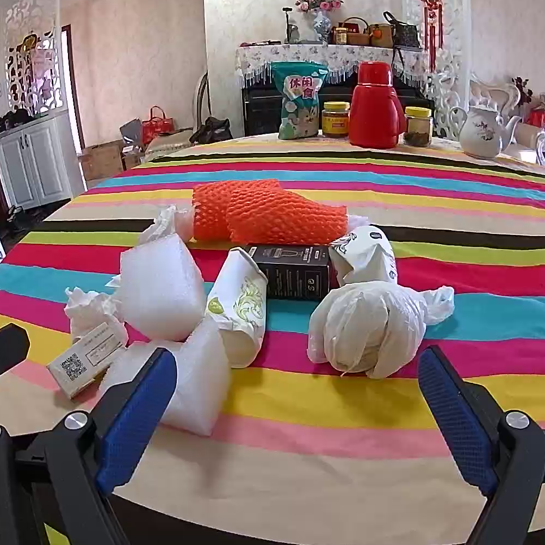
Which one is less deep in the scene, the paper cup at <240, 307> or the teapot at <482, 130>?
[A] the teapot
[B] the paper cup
B
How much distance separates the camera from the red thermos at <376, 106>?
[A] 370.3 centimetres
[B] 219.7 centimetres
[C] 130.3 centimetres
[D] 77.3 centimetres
D
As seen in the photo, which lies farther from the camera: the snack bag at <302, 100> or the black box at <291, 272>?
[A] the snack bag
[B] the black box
A
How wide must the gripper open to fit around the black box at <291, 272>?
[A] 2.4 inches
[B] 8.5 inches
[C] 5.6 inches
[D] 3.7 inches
A
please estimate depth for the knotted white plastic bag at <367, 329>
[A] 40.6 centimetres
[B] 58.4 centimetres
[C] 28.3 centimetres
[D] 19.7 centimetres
D
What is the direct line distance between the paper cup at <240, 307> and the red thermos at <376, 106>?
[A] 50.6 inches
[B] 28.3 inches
B
